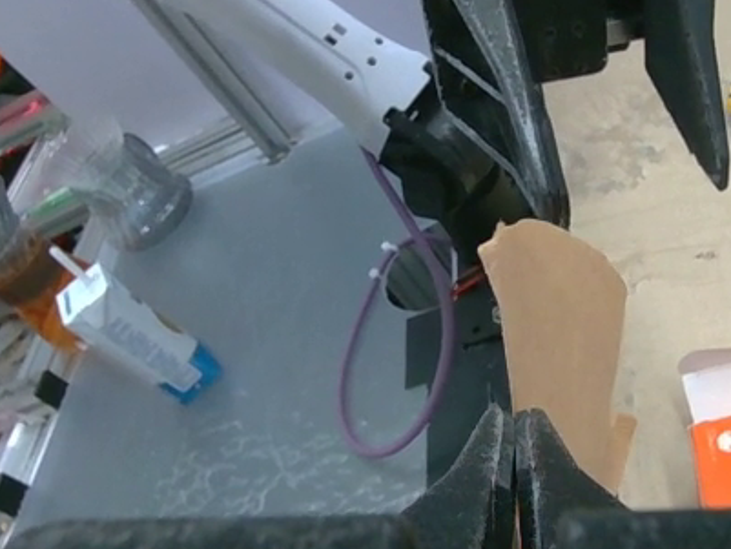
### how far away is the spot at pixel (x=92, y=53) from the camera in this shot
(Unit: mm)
748

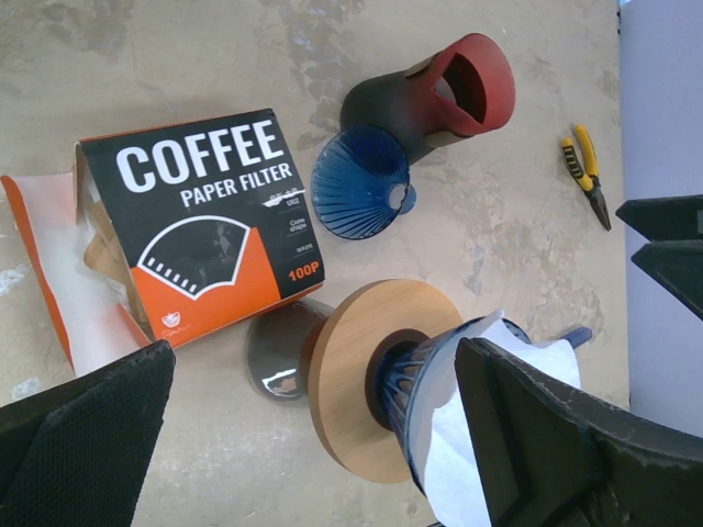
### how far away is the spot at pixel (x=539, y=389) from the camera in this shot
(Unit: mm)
100

